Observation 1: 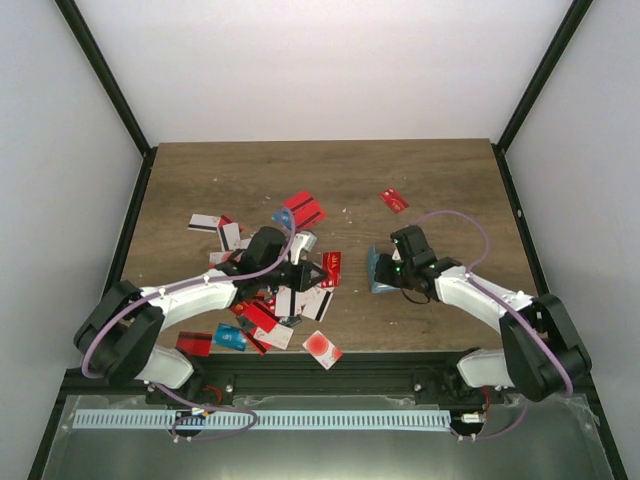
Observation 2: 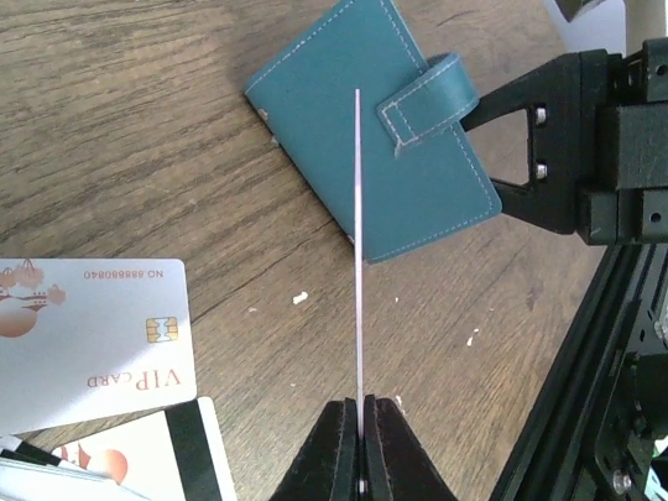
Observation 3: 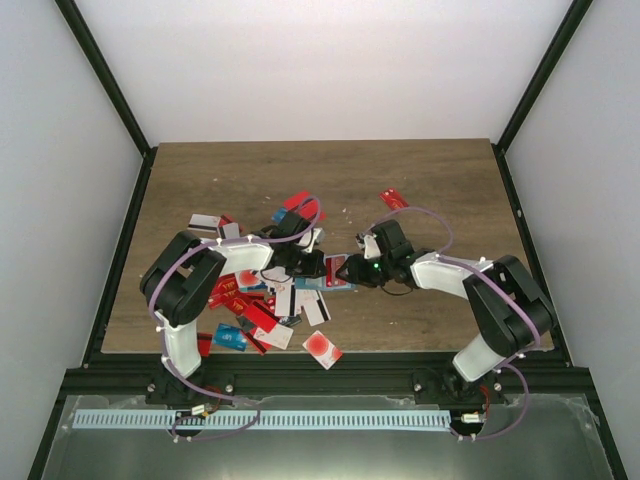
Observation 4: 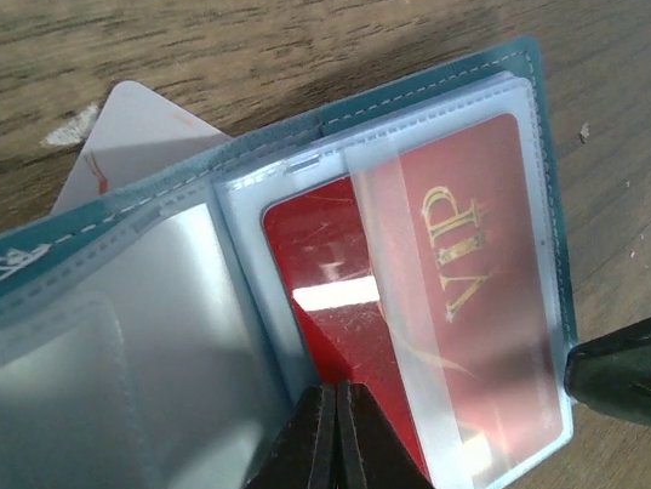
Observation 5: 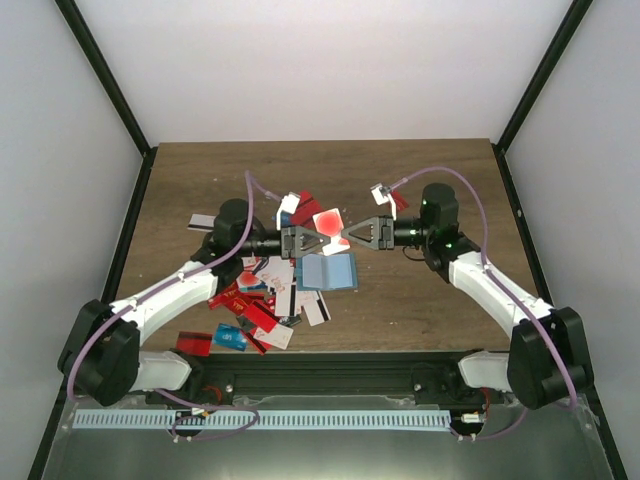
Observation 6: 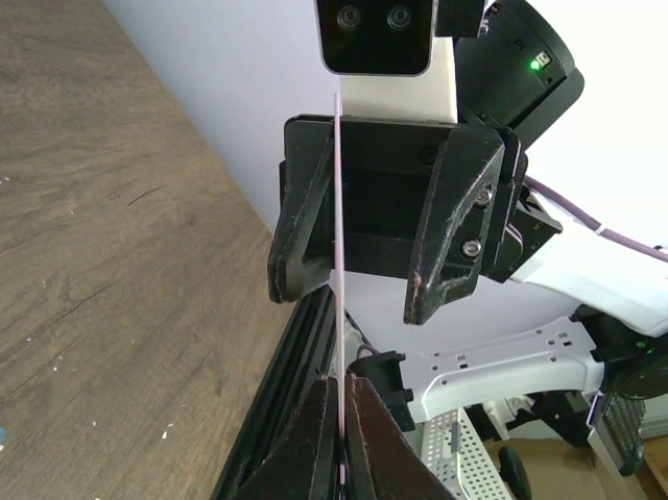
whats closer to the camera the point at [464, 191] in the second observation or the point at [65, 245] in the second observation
the point at [65, 245] in the second observation
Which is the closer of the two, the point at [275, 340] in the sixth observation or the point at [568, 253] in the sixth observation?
the point at [568, 253] in the sixth observation
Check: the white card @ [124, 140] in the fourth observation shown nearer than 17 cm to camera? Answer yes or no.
yes
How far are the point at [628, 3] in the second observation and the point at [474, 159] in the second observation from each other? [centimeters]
7.9 cm
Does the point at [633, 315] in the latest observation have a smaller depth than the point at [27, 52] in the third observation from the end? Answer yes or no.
no
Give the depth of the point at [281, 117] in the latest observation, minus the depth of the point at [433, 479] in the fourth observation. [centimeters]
56.1 cm
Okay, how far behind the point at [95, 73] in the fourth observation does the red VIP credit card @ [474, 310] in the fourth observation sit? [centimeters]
2.8 cm
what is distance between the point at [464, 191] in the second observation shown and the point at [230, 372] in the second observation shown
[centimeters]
12.1 cm
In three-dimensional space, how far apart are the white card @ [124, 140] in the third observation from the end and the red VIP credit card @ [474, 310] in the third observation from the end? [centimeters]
7.5 cm
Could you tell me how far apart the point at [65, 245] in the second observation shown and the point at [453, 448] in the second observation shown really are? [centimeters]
20.9 cm
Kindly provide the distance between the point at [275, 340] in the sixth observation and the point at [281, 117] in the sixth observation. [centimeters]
35.8 cm
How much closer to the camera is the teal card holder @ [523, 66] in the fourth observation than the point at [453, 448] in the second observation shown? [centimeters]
14.8 cm
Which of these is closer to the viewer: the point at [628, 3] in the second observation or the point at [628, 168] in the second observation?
the point at [628, 168] in the second observation
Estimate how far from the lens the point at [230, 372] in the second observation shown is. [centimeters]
19.4 cm
